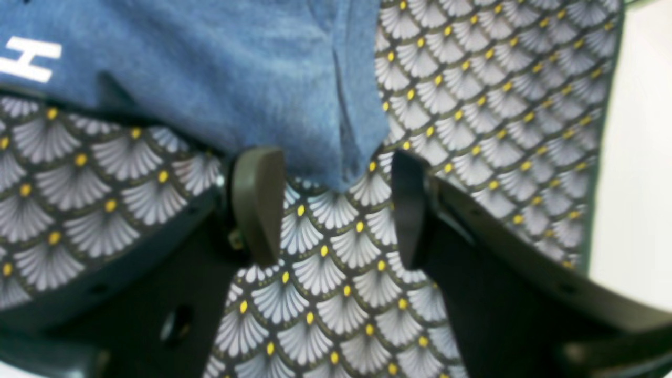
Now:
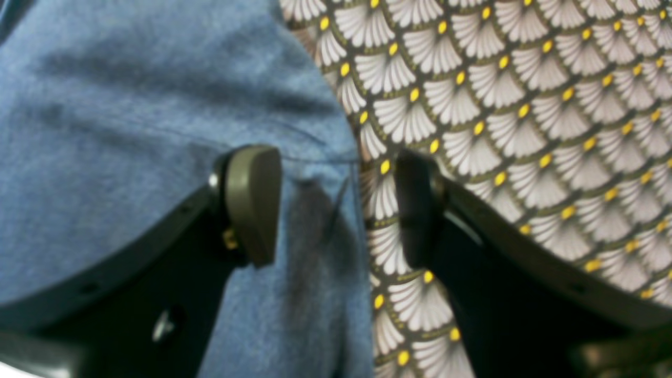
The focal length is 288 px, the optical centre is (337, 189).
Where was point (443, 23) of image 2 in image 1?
out of view
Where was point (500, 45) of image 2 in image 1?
out of view
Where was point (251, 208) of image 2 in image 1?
on the gripper
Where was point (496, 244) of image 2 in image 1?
on the gripper
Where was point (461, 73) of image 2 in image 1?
out of view
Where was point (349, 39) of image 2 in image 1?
out of view
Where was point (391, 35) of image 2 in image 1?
out of view
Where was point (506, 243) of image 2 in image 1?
on the gripper
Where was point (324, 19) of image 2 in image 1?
out of view
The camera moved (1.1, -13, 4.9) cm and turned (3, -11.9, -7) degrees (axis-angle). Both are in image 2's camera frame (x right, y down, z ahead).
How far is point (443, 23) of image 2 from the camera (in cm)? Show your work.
Match in image 1: out of view, so can't triangulate
Depth ≈ 15.2 cm
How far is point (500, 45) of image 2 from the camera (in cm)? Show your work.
Match in image 1: out of view, so can't triangulate
Depth ≈ 15.4 cm
